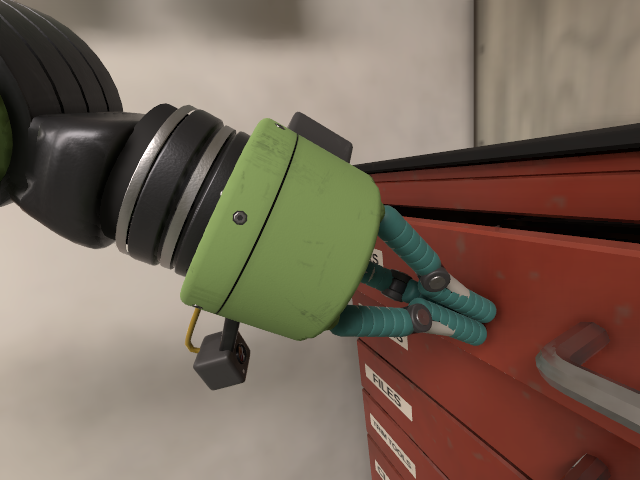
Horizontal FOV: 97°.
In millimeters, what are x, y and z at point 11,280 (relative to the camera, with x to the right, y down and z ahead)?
(-391, 51, 357)

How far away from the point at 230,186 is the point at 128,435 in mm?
561

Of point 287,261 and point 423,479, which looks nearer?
point 287,261

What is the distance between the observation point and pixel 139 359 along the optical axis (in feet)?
1.43

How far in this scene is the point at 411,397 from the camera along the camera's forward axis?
11.65 inches

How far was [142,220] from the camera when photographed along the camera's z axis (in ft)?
0.28

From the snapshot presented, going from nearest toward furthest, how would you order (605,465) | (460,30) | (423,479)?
(605,465) → (423,479) → (460,30)

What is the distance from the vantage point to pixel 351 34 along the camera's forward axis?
50.7 centimetres

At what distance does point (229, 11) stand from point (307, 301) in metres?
0.50

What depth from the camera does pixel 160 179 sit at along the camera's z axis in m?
0.08

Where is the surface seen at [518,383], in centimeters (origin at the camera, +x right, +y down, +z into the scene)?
(13.0, 9.4, 18.4)

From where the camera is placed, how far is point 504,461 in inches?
8.24

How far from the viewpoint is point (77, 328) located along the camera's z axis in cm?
39.5

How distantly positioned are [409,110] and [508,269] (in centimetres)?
53.1

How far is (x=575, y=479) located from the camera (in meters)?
0.14

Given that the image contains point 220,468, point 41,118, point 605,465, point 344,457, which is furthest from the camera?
point 344,457

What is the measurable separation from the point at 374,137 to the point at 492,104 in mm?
303

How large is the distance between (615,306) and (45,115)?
0.21m

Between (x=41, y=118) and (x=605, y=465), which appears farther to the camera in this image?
(x=605, y=465)

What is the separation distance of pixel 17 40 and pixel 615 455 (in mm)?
295

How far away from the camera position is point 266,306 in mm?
96

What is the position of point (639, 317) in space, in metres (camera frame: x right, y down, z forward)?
(0.124, 0.030, 0.109)

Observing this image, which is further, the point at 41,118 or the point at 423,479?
the point at 423,479
